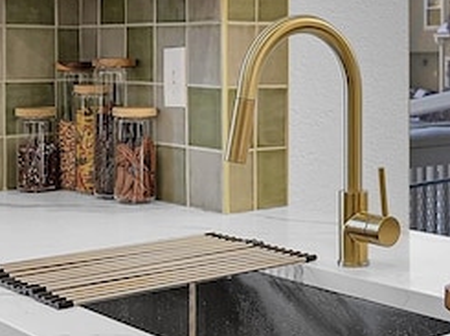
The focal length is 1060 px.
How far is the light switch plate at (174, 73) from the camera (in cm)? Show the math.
Endpoints: (174, 46), (175, 108)
Actual span ≈ 13.3 cm
Span in pixels = √((175 - 174)² + (108 - 46)²) = 62 px
Distance = focal length · actual span / span in pixels = 1060 · 13.3 / 62 = 227.4 cm
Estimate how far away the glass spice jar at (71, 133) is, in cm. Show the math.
Endpoints: (74, 61), (73, 191)
Actual span ≈ 30.0 cm
Span in pixels = √((74 - 73)² + (191 - 61)²) = 130 px
Distance = focal length · actual span / span in pixels = 1060 · 30.0 / 130 = 244.6 cm
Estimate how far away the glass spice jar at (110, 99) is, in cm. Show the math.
Endpoints: (114, 57), (108, 198)
Actual span ≈ 31.4 cm
Span in pixels = √((114 - 108)² + (198 - 57)²) = 141 px
Distance = focal length · actual span / span in pixels = 1060 · 31.4 / 141 = 236.1 cm
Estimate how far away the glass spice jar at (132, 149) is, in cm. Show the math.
Endpoints: (134, 107), (134, 204)
Actual span ≈ 21.0 cm
Span in pixels = 204 - 107 = 97 px
Distance = focal length · actual span / span in pixels = 1060 · 21.0 / 97 = 229.5 cm
